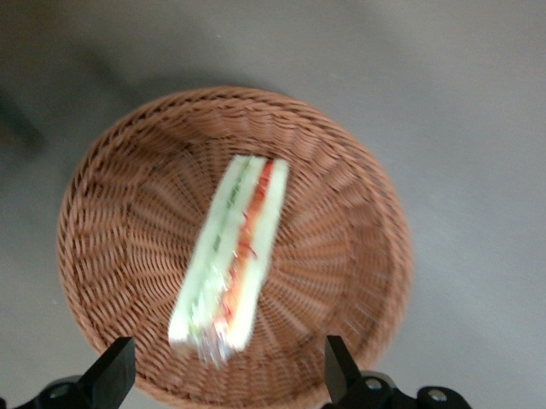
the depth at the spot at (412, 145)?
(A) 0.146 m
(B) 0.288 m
B
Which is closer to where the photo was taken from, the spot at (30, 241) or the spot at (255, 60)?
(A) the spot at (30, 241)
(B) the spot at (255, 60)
B
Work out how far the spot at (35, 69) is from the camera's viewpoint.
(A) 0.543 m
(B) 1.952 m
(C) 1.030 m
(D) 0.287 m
D
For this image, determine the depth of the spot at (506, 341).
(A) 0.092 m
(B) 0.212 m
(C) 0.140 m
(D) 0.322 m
D
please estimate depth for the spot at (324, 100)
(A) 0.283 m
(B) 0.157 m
A
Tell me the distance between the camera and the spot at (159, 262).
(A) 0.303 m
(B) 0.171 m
A
